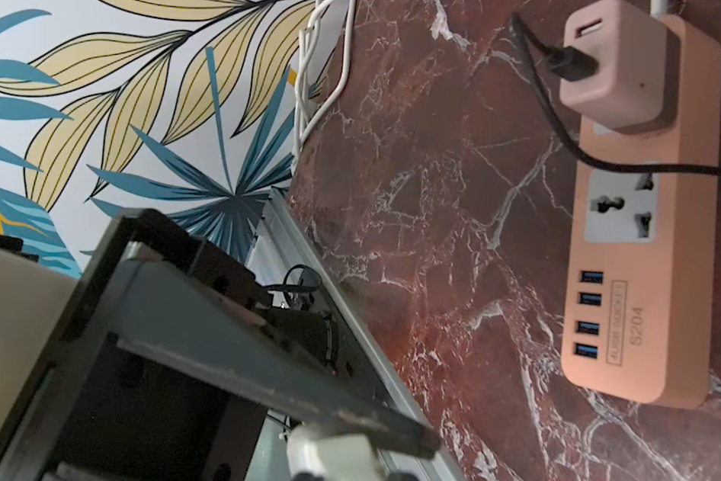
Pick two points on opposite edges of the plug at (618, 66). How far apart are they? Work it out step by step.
True size ≈ 5.2 cm
Endpoints: (568, 39), (676, 97)
Size in pixels = √((676 - 568)² + (97 - 39)²) = 123 px
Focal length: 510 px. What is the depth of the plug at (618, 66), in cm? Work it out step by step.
Depth = focal length × true size / size in pixels = 510 × 5.2 / 123 = 21.6 cm
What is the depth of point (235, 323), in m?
0.122
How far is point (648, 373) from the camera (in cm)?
20.8
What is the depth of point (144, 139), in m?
0.672
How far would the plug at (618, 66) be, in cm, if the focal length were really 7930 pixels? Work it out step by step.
Depth = focal length × true size / size in pixels = 7930 × 5.2 / 123 = 335.3 cm
